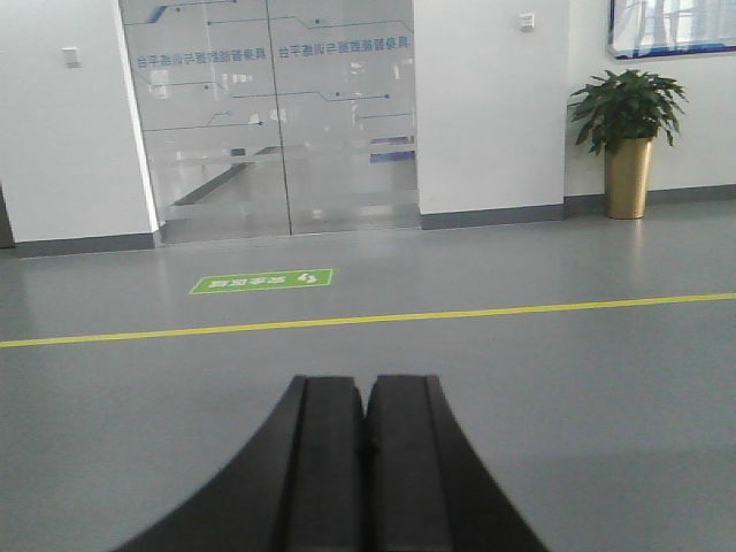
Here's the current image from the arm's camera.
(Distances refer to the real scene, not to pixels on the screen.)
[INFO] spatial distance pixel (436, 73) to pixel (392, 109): 0.34m
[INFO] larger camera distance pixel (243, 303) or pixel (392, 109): pixel (392, 109)
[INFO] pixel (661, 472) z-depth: 1.41m
